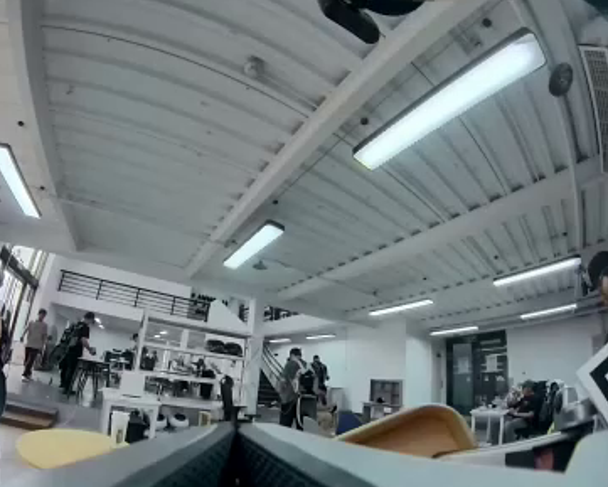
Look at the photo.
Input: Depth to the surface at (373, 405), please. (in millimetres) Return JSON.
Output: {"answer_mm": 5675}
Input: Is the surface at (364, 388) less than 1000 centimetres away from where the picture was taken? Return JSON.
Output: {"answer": true}
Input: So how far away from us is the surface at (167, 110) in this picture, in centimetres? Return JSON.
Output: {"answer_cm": 162.5}
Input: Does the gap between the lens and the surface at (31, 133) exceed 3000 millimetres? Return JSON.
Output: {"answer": false}
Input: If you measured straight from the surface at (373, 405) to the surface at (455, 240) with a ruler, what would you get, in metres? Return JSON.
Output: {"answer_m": 4.859}
